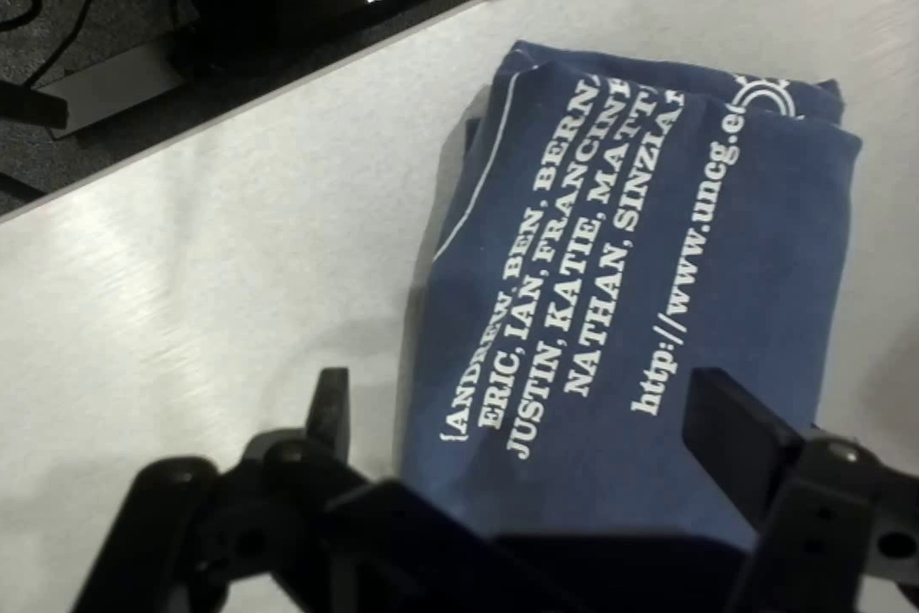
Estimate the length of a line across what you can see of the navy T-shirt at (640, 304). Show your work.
Actual size ≈ 16.6 cm
Edge pixels: (430, 275), (828, 331)
Size in pixels = sqrt((828 - 430)^2 + (331 - 275)^2) = 402 px
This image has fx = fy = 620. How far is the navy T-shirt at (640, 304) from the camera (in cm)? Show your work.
Distance = focal length * actual size / size in pixels = 620 * 16.6 / 402 = 25.6 cm
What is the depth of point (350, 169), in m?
0.264
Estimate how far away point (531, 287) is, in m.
0.249
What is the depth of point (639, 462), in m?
0.262
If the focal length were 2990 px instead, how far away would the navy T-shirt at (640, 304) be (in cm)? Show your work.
Distance = focal length * actual size / size in pixels = 2990 * 16.6 / 402 = 123.5 cm
